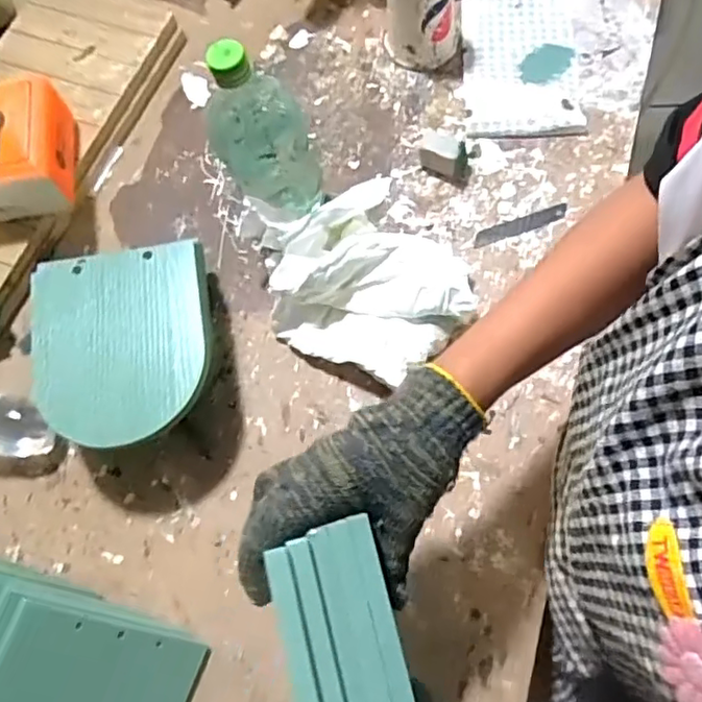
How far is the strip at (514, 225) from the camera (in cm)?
63.7
